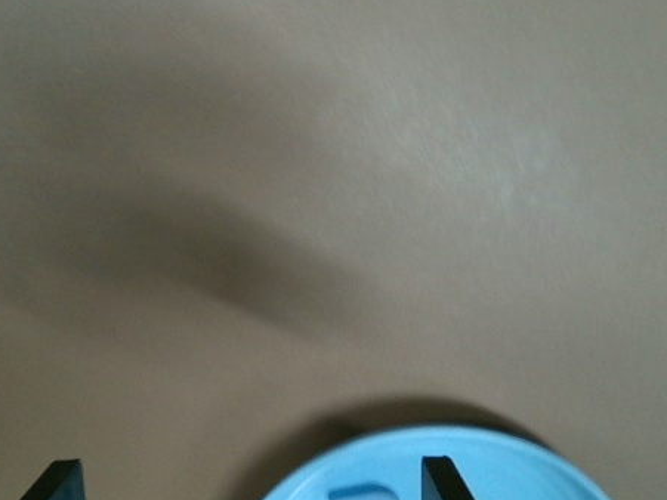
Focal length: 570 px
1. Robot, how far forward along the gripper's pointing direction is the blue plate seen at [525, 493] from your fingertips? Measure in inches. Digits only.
3.8
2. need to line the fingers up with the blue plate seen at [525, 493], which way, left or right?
right
